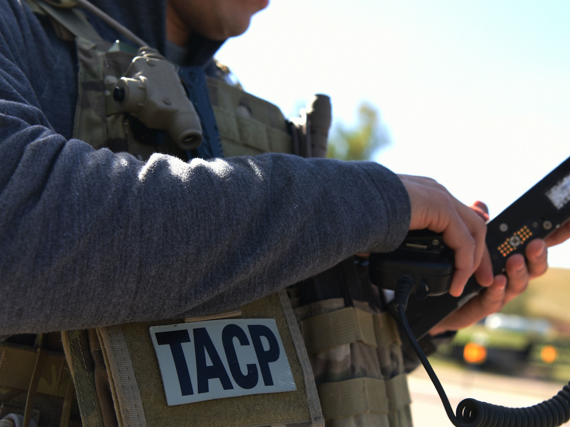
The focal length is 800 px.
### Give the depth of the camouflage pouch @ [197, 422] relative to the camera. Use centimeters.
63.7 centimeters

### What's the distance to the white patch with black text @ [221, 359] from the camera position in centimeters?
66.2 centimeters

### Estimate the camera's range to the surface at [175, 355]. Use centimeters.
64.3 centimeters

### Which is further off, the surface at [259, 337] or the surface at [22, 280]?
the surface at [259, 337]

### Find the depth of the surface at [127, 283]. Use centimeters.
55.9 centimeters

### Please compute the straight-line distance between the camouflage pouch @ [197, 422] and the white patch with black text @ [221, 359]. Use centimeters.
5.5 centimeters

